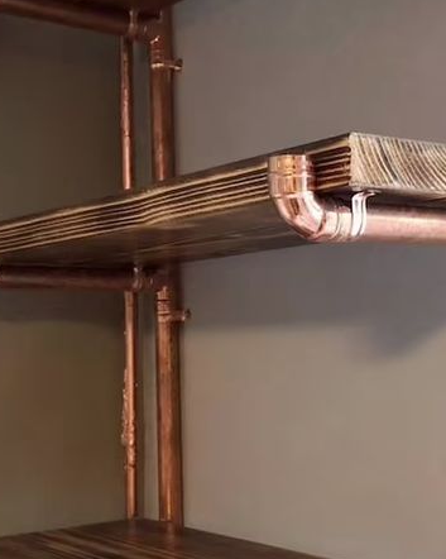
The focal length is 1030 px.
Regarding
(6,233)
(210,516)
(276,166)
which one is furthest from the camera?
(210,516)

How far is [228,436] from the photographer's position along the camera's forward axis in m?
1.10

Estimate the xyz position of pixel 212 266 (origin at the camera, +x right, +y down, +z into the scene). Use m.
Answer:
(-0.01, -0.01, 1.12)

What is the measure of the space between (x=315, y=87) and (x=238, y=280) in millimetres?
225

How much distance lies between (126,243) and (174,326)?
270 mm

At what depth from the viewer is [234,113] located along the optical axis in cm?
109

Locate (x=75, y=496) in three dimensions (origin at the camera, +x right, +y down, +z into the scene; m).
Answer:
(-0.17, 0.25, 1.20)

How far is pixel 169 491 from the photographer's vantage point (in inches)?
45.2

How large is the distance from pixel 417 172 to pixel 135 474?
2.26 feet

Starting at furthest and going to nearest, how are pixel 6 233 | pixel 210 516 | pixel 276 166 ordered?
pixel 210 516, pixel 6 233, pixel 276 166

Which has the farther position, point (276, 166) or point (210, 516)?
point (210, 516)

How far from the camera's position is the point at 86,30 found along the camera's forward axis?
1.23 meters

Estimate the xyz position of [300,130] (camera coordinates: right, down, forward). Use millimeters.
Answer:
(76, -146, 1001)

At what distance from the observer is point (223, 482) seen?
1.10m

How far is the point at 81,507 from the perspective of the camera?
1.21 meters

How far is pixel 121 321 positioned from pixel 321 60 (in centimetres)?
44

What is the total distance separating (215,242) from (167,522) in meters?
0.38

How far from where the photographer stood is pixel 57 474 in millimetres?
1191

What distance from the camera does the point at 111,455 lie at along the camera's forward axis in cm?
123

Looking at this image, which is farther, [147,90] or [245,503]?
[147,90]

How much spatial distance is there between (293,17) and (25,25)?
36 centimetres

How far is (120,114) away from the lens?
1250mm
